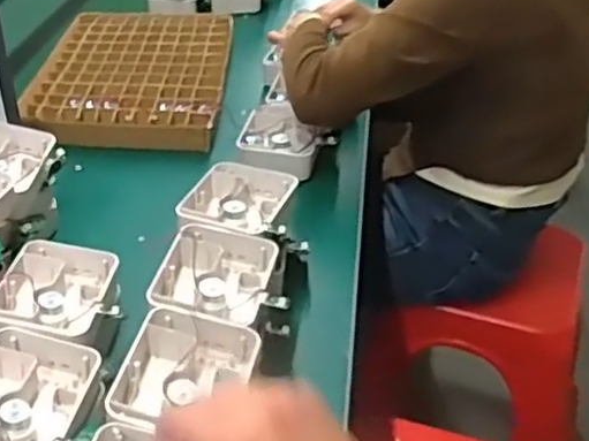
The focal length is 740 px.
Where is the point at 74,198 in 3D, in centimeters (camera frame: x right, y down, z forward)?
(-29.5, -2.9, 95.6)

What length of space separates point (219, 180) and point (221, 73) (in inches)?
13.88

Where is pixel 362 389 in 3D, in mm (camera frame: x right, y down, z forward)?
(88, 250, 1170)

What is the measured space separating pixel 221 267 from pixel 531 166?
52.1cm

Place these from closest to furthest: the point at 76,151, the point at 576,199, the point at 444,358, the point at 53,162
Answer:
the point at 53,162, the point at 76,151, the point at 444,358, the point at 576,199

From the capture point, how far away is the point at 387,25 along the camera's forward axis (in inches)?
36.27

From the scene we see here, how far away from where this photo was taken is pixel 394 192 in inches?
46.59

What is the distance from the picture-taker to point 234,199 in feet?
2.609

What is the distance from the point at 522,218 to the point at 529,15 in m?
0.283

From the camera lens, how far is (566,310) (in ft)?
4.020

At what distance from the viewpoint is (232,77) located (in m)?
1.215

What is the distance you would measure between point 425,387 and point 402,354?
463 millimetres

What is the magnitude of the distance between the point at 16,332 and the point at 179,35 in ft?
2.527

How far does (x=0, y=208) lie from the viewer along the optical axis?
26.59 inches

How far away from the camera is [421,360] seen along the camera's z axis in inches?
64.37

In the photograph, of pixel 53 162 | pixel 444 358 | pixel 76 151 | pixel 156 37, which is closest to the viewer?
pixel 53 162

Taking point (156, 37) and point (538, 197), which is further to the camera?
point (156, 37)

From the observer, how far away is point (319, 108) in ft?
3.018

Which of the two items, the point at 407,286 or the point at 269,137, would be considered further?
the point at 407,286

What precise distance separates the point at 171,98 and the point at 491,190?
0.453 meters

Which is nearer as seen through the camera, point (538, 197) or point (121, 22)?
point (538, 197)

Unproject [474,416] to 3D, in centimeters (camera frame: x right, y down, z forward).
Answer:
(32.9, 38.2, 160.4)

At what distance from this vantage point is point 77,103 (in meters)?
1.051
